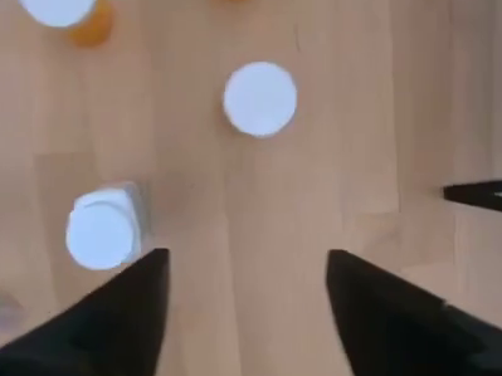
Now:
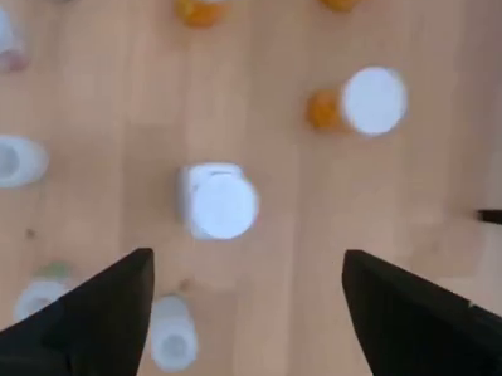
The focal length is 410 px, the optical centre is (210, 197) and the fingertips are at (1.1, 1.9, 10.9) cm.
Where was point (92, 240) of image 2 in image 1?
[26, 270]
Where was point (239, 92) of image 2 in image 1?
[143, 103]
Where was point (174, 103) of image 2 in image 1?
[79, 127]
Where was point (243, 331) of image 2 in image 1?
[191, 342]
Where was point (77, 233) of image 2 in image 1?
[11, 265]
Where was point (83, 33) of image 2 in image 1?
out of view
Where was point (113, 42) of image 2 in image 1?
[10, 77]
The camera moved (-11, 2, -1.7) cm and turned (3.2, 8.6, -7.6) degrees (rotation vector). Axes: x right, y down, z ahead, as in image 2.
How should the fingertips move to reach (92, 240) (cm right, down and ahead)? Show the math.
Match in image 1: (26, 270)
Lens distortion: small
Corrected for the turn = (26, 270) rotated by (-3.2, -8.6, 7.6) degrees = (-67, 269)
Shift in x = -67 - 92 = -159 px
Pixels from centre = -67 - 210 = -277 px
Depth = (focal length · move right - pixels from centre · move ahead) / shift = (410 · (-11) - (-277) · (-1.7)) / (-159) = (-4510 - 470.9) / (-159) = -4980.9 / (-159) = 31.3 cm
Right of the camera = (x - centre x) · depth / focal length = (92 - 210) · 31.3 / 410 = -9.0 cm
Down from the camera = (y - centre y) · depth / focal length = (240 - 197) · 31.3 / 410 = 3.3 cm
From the fingertips = (right, down, depth) - fingertips = (-9.0, 3.3, 31.3) - (1.1, 1.9, 10.9) = (-10.1, 1.4, 20.4) cm
Between the fingers? no
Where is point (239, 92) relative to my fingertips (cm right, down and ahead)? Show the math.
Match in image 1: (143, 103)
Lens distortion: small
Corrected for the turn = (143, 103) rotated by (-3.2, -8.6, 7.6) degrees = (91, 112)
Shift in x = 91 - 239 = -148 px
Pixels from centre = 91 - 210 = -119 px
Depth = (focal length · move right - pixels from centre · move ahead) / shift = (410 · (-11) - (-119) · (-1.7)) / (-148) = (-4510 - 202.3) / (-148) = -4712.3 / (-148) = 31.8 cm
Right of the camera = (x - centre x) · depth / focal length = (239 - 210) · 31.8 / 410 = 2.2 cm
Down from the camera = (y - centre y) · depth / focal length = (92 - 197) · 31.8 / 410 = -8.1 cm
From the fingertips = (right, down, depth) - fingertips = (2.2, -8.1, 31.8) - (1.1, 1.9, 10.9) = (1.1, -10.0, 20.9) cm
Between the fingers? no
